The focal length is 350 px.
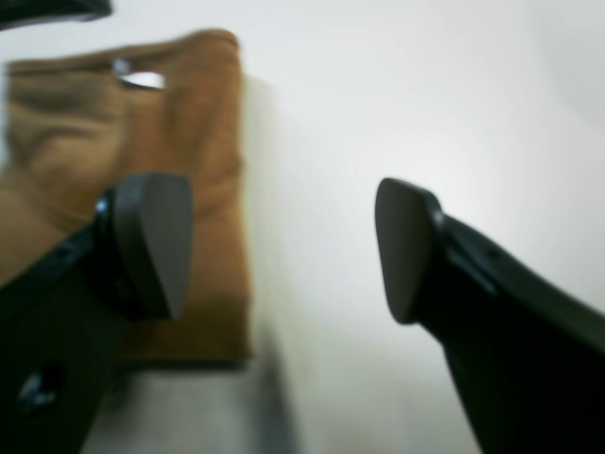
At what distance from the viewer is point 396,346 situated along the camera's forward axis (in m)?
0.187

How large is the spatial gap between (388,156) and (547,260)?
10.7 centimetres

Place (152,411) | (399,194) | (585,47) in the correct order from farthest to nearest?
(585,47), (152,411), (399,194)

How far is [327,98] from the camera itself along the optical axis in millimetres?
237

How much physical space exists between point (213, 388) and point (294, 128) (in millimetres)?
164

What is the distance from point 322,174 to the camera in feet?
0.720

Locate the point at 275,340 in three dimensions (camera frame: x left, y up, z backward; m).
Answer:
(0.015, -0.062, -0.189)

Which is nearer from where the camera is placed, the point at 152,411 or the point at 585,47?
the point at 152,411

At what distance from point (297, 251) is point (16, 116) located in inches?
8.13

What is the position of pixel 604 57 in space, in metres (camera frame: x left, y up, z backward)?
(-0.203, 0.114, -0.241)

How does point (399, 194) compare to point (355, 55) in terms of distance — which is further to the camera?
point (355, 55)

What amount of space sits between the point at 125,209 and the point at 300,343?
14.0 centimetres

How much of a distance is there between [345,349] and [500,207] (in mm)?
124

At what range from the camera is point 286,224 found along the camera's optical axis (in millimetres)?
210

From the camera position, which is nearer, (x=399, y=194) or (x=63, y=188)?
(x=399, y=194)

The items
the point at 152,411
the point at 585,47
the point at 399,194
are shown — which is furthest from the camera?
the point at 585,47

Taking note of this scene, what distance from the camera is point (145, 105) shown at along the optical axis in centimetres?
21.8

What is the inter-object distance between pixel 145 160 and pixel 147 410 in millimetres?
141

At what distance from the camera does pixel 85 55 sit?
9.66 inches

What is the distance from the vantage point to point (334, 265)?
0.202 meters

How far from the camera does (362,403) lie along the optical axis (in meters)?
0.179

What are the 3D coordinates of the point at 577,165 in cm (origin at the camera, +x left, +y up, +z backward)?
(-16.7, 3.7, -21.9)

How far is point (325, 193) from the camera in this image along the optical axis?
216mm
